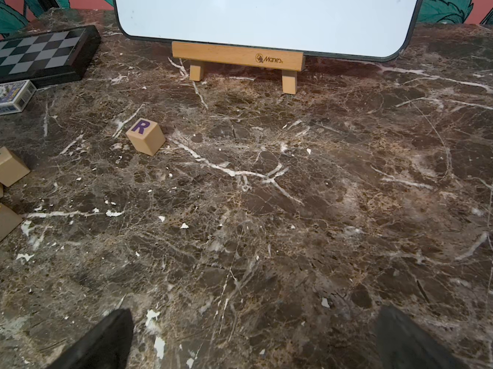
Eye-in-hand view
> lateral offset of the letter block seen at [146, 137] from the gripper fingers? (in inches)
That's 5.1 inches to the left.
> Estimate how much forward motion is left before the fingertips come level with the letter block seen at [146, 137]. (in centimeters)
About 22.8 centimeters, forward only.
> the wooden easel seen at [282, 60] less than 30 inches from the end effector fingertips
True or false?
true
